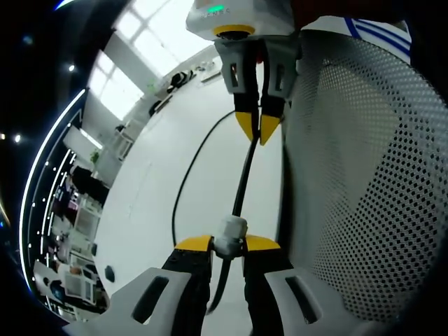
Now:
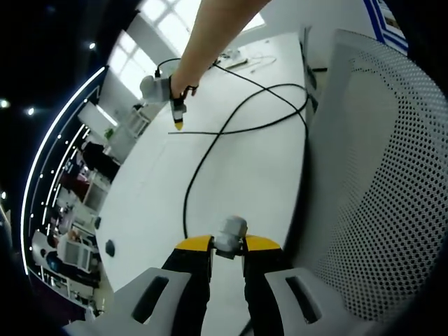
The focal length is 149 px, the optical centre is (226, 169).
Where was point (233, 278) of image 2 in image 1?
[230, 286]
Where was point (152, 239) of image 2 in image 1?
[148, 258]
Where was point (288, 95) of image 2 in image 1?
hidden
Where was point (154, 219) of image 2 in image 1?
[147, 239]
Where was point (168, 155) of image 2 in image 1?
[153, 174]
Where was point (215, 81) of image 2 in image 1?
[193, 95]
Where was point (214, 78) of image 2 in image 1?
[191, 92]
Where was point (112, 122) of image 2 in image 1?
[97, 145]
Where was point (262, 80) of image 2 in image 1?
hidden
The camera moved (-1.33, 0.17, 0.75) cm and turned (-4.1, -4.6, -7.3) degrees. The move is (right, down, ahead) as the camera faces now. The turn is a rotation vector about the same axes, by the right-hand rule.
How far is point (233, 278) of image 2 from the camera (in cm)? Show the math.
Match in image 1: (230, 286)
Lens distortion: too large to triangulate
Depth ~ 20.5 cm
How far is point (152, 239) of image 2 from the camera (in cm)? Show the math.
Match in image 1: (148, 258)
Lens distortion: too large to triangulate
Depth ~ 35.0 cm
